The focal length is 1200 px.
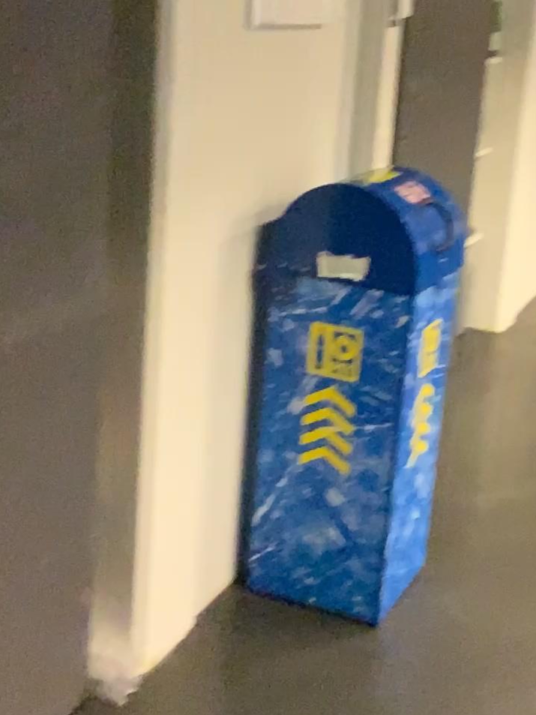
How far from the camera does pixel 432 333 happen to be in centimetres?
303

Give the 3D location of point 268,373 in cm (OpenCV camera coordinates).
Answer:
(0, 4, 291)

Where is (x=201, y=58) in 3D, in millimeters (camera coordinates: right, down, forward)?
(-142, -635, 2528)

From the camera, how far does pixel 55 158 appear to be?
2.20 metres

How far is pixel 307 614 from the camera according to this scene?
303 cm

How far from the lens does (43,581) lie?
246 centimetres

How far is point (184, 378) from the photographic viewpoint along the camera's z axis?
278 centimetres

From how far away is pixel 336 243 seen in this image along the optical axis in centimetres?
275

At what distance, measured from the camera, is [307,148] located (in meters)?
3.15

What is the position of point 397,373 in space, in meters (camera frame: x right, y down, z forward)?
(0.31, 0.04, 2.84)

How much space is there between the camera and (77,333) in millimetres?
2417

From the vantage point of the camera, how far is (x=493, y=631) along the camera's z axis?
3.02 meters
